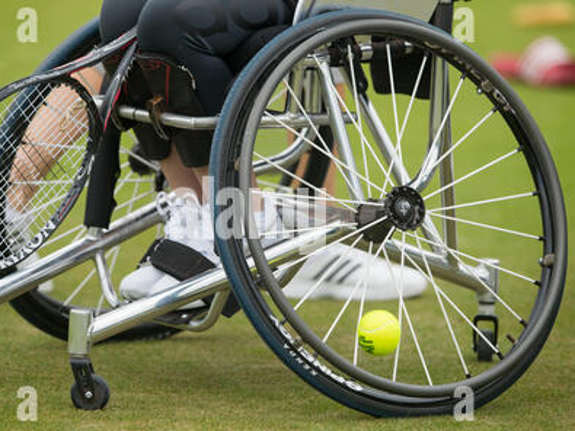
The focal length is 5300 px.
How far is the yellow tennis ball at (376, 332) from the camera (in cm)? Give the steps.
Edges: (379, 309), (379, 356)
Real size ≈ 9.0 cm
Apparent size = 356 - 309 = 47 px
Distance = focal length × real size / apparent size = 5300 × 9.0 / 47 = 1014.9 cm
